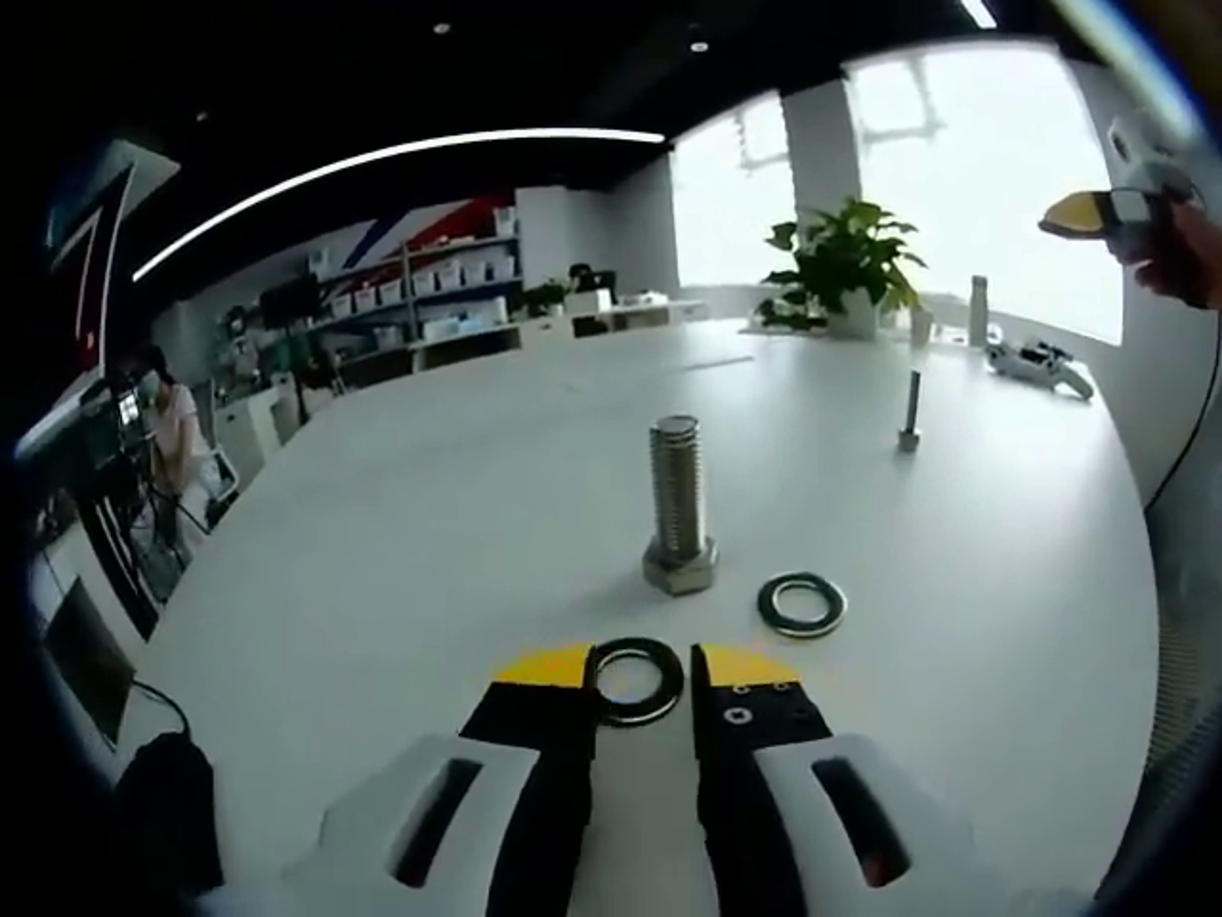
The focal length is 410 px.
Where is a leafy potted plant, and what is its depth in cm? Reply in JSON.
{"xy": [846, 276], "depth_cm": 70.6}
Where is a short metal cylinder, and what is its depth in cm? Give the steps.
Location: (676, 434)
Edge pixels: (654, 490), (702, 487)
Size in the image = sqrt((702 - 654)**2 + (490 - 487)**2) = 48 px
Physical size ~ 1.7 cm
Distance = focal length * physical size / size in the image = 410 * 1.7 / 48 = 14.5 cm
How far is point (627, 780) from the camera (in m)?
0.084
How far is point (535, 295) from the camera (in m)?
3.089
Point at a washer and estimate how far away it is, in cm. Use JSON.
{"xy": [791, 581], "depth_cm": 14.7}
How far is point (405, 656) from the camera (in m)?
0.125
